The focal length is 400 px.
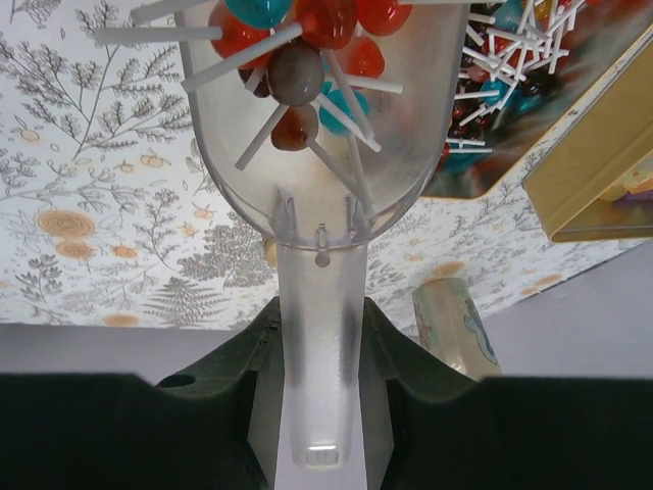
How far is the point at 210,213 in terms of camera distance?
32.8cm

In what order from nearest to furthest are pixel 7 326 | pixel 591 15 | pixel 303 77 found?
pixel 303 77
pixel 591 15
pixel 7 326

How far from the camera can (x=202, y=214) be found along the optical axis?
0.327m

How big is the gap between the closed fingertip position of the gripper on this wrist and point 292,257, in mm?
51

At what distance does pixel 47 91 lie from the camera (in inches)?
8.31

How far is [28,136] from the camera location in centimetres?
23.4

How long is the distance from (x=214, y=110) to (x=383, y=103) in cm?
3.6

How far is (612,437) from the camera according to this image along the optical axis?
3.1 centimetres

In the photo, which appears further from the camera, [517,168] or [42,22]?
[517,168]

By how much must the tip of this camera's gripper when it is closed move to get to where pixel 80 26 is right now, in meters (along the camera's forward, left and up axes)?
(0.035, 0.114, 0.123)

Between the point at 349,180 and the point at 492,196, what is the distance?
31.3cm

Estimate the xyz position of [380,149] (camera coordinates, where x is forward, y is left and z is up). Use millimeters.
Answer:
(90, -12, 23)

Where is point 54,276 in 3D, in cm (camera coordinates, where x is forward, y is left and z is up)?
(37.7, 25.9, -2.5)

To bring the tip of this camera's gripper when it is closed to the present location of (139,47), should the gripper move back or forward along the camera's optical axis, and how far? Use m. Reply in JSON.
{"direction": "forward", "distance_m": 0.047}

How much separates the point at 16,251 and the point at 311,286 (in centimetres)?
34.4

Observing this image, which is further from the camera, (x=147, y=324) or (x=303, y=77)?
(x=147, y=324)

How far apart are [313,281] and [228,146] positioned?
40 millimetres

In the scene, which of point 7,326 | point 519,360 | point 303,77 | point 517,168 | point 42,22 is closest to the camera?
point 303,77

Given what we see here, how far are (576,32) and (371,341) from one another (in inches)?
8.46

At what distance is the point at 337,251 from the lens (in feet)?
0.331

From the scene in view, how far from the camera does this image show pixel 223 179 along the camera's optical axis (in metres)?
0.090

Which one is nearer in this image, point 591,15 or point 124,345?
point 591,15

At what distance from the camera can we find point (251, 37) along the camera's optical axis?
7.6 cm

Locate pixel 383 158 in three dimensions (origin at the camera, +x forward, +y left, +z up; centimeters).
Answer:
(9.1, -1.3, 2.1)

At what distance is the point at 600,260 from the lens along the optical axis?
0.555m

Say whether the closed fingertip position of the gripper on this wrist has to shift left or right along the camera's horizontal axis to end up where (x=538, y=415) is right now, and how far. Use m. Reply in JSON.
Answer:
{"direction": "right", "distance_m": 0.018}

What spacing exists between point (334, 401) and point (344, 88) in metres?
0.092
